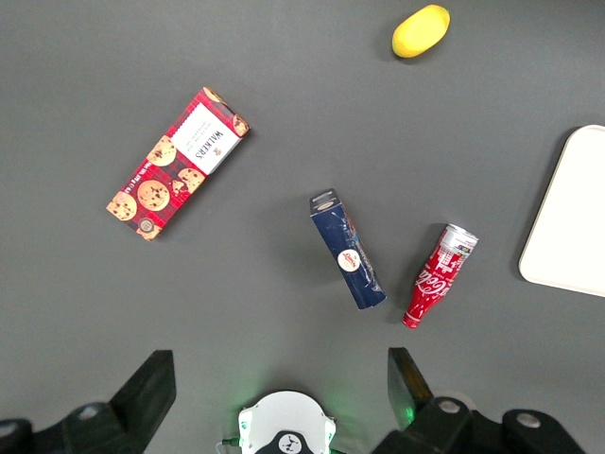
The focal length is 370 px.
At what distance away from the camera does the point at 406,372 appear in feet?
0.403

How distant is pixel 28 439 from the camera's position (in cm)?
9.8

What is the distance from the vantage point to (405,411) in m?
0.120

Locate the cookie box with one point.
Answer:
(346, 249)

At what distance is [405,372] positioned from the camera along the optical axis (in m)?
0.123

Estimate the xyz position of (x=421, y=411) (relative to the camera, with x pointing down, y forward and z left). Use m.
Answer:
(0.050, 0.102, -0.032)

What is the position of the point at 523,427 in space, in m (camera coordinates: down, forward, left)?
(0.048, 0.090, -0.054)

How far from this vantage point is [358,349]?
63.4 cm

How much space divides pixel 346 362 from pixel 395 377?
53.7 cm

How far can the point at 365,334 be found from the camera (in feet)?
2.052

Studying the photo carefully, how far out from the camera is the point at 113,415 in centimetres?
10.3

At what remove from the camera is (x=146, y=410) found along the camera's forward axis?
0.404ft
